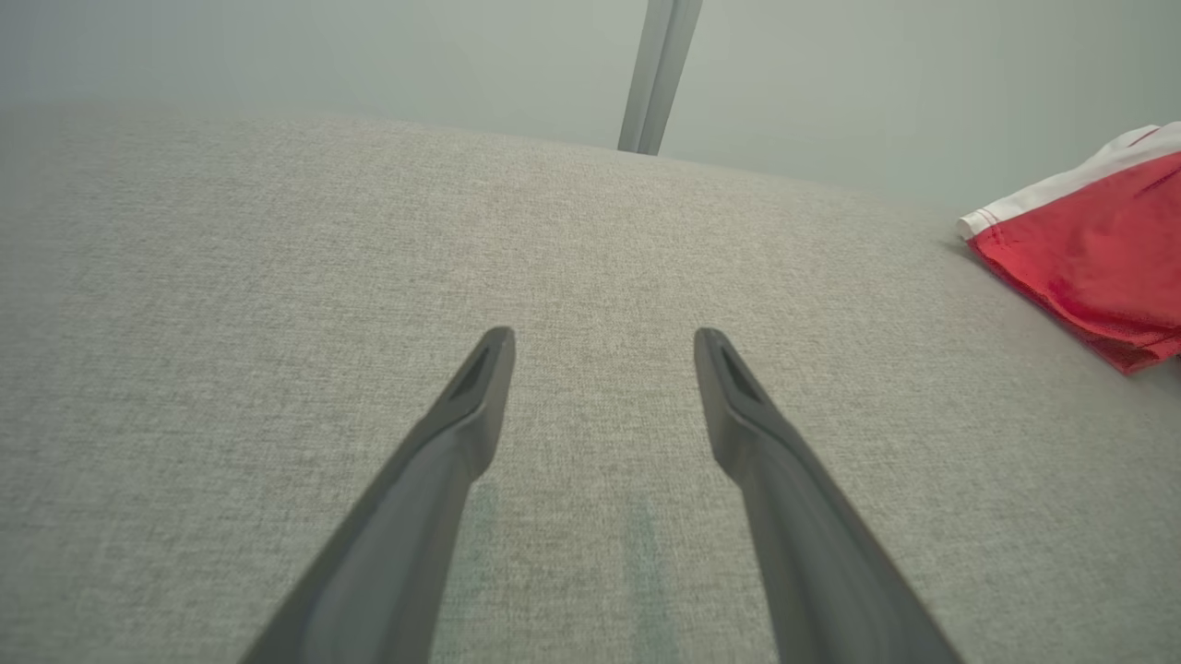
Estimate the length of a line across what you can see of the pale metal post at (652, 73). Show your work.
True span ≈ 6.7 cm
Edge pixels: (634, 69), (679, 79)
Apparent span = √((679 - 634)² + (79 - 69)²) = 46 px
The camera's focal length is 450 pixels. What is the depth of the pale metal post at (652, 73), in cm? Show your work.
Distance = focal length · true span / apparent span = 450 · 6.7 / 46 = 65.5 cm
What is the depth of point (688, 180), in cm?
32.1
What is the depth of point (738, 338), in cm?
20.1
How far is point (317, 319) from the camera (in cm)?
16.5
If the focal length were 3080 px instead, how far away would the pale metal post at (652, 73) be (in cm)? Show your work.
Distance = focal length · true span / apparent span = 3080 · 6.7 / 46 = 448.6 cm
